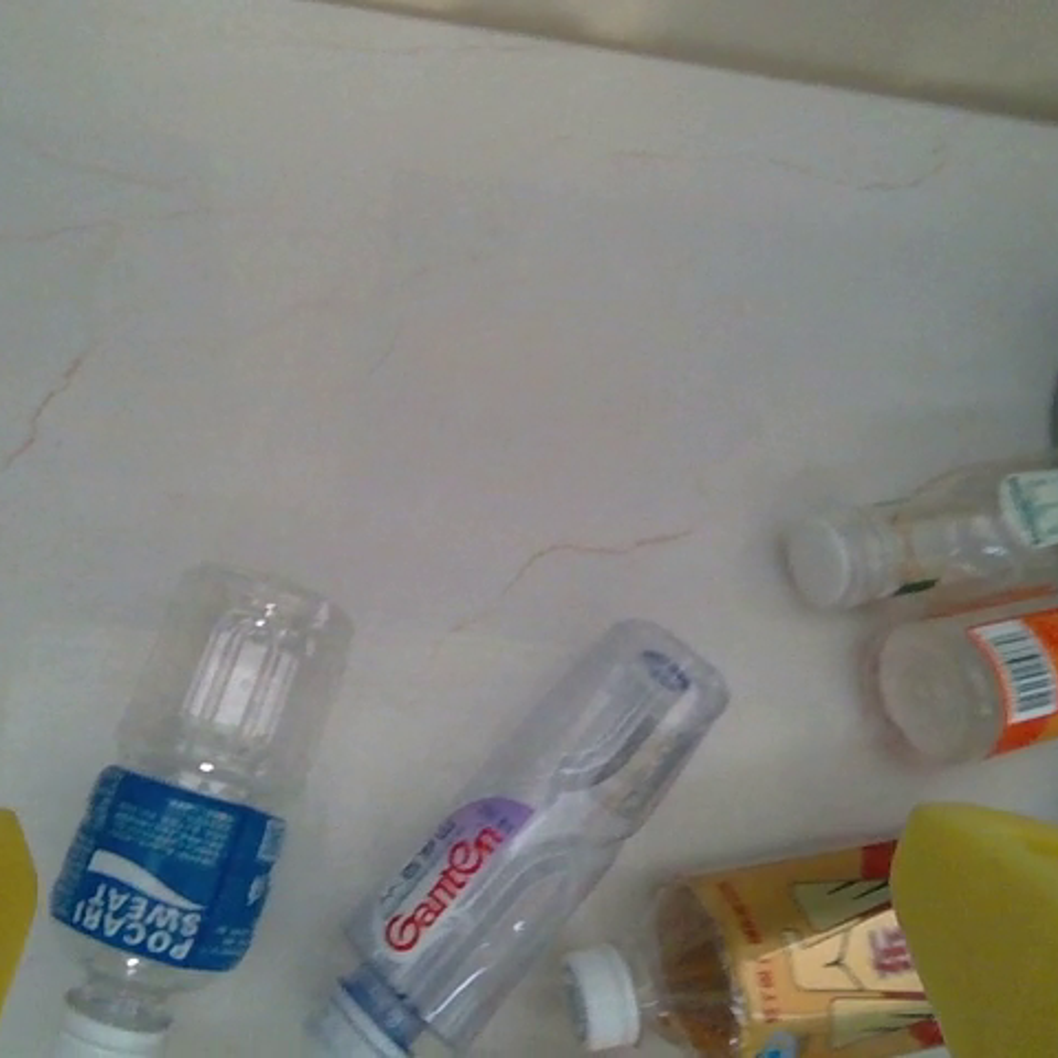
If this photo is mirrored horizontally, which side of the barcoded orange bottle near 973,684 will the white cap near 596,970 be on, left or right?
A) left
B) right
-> B
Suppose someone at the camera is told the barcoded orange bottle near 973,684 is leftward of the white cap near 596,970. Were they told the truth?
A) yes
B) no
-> B
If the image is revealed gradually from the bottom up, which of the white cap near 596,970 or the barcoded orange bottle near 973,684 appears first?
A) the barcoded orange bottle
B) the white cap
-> B
